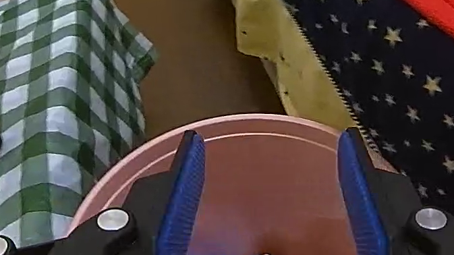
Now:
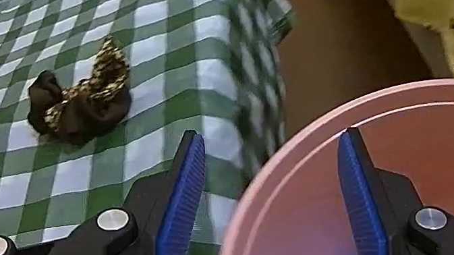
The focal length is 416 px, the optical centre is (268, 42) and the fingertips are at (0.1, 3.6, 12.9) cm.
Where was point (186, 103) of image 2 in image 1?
[37, 143]
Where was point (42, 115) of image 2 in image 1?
out of view
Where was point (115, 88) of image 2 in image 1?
out of view
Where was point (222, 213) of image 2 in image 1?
[61, 228]
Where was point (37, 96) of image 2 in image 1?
out of view
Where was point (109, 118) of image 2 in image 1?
out of view
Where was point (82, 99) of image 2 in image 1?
out of view
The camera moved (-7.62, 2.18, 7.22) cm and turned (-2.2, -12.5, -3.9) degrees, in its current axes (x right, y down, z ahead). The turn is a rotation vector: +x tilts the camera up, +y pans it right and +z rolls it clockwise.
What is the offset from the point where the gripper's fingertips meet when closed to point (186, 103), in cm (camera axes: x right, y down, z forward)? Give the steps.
In image 1: (37, 143)
Lens distortion: too large to triangulate
Depth by eye ≈ 27.6 cm
Right of the camera ≈ -5.6 cm
Down from the camera ≈ 4.1 cm
From the fingertips = (right, down, depth) − fingertips = (-5.6, 4.1, 27.6) − (0.1, 3.6, 12.9) = (-5.7, 0.5, 14.7) cm
Between the fingers? no
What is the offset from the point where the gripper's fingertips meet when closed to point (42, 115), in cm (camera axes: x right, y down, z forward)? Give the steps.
In image 1: out of view, so can't triangulate
Depth by eye ≈ 27.9 cm
Right of the camera ≈ -17.2 cm
Down from the camera ≈ 5.5 cm
From the fingertips = (right, down, depth) − fingertips = (-17.2, 5.5, 27.9) − (0.1, 3.6, 12.9) = (-17.3, 1.9, 15.0) cm
Between the fingers? no
